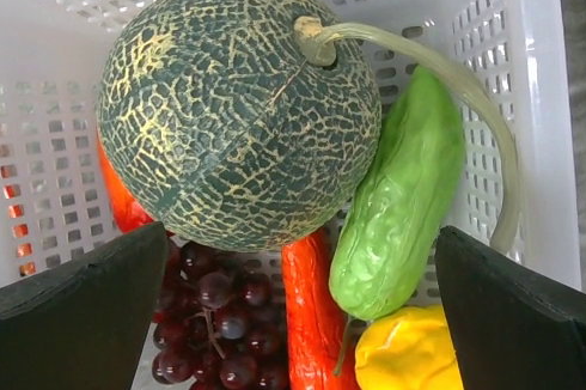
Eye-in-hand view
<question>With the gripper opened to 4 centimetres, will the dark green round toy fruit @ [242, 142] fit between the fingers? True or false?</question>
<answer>False</answer>
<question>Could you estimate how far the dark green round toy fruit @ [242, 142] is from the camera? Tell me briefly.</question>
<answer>Somewhere near 16 centimetres.</answer>
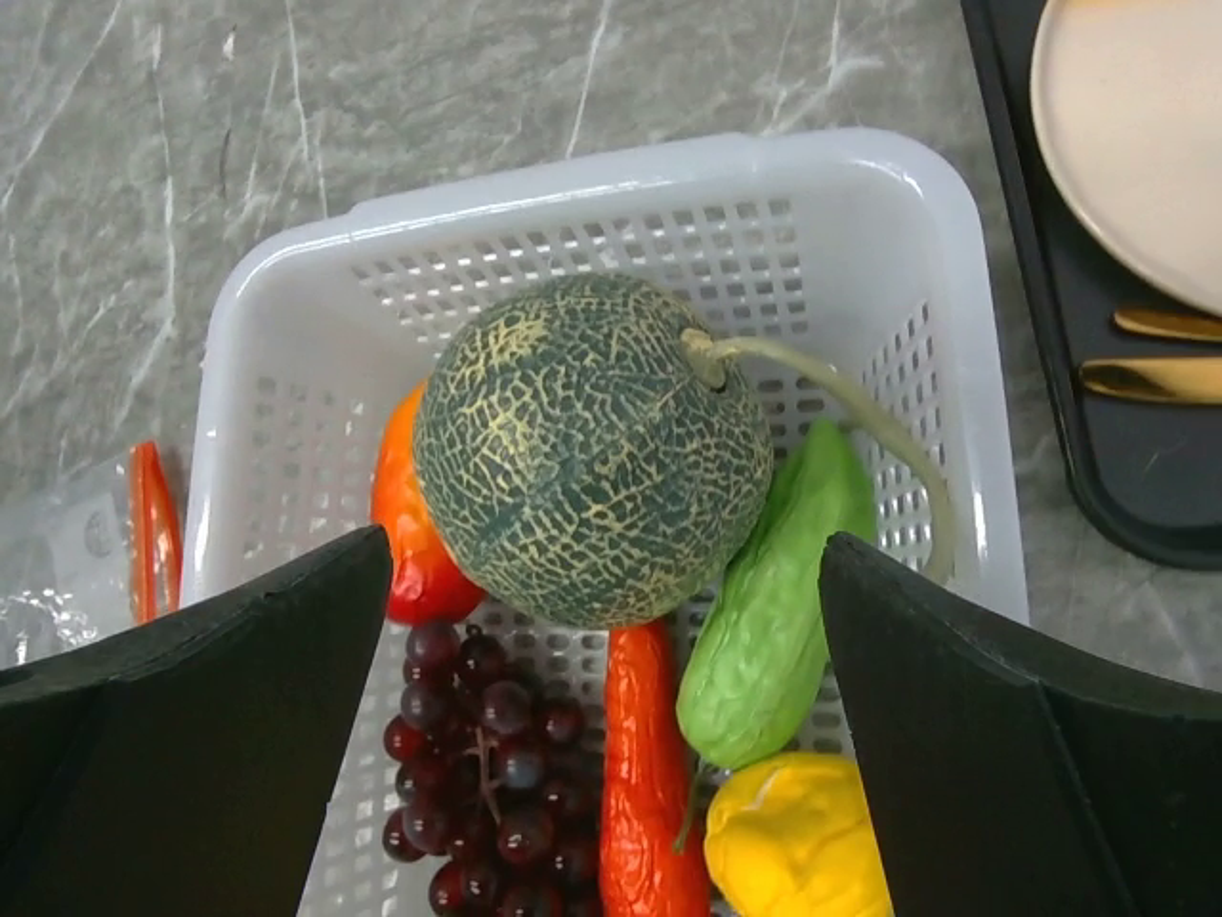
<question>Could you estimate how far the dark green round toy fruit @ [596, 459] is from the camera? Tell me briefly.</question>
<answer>Somewhere near 20 centimetres.</answer>
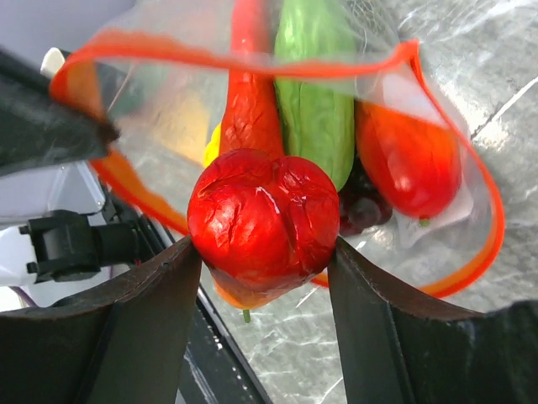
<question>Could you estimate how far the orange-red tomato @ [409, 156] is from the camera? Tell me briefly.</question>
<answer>Somewhere near 17 centimetres.</answer>
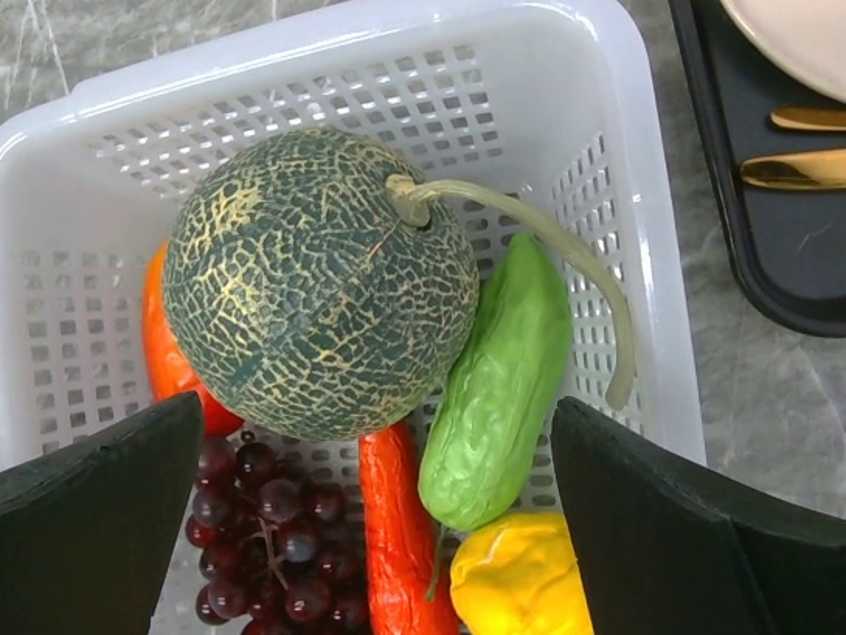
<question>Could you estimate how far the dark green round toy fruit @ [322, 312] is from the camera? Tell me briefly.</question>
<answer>Somewhere near 19 centimetres.</answer>
